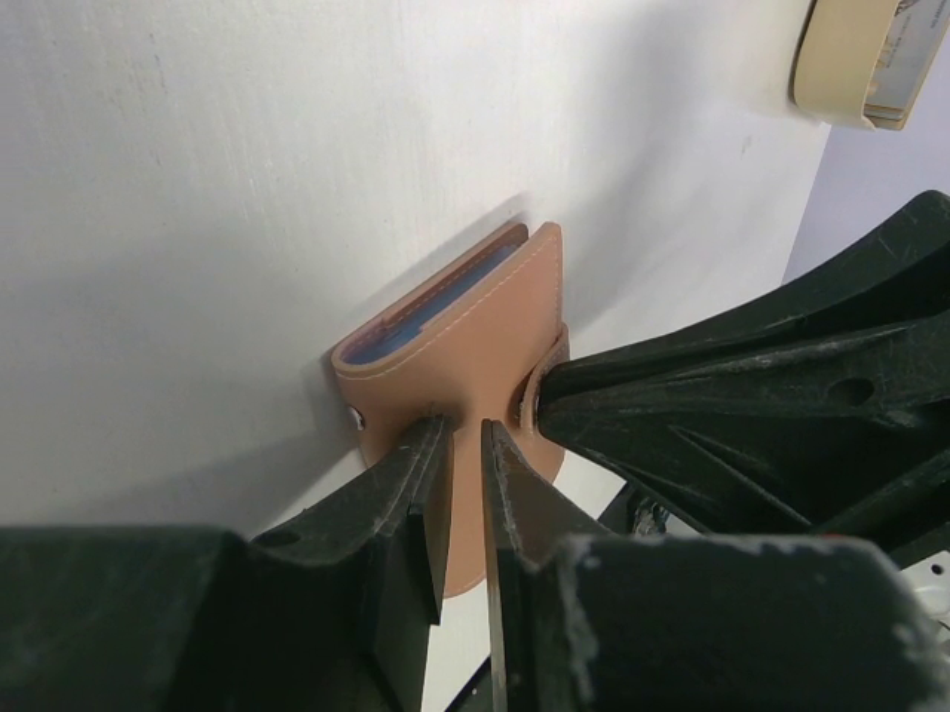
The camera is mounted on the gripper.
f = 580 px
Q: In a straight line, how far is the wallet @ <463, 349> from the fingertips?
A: Around 2.0 cm, I'd say.
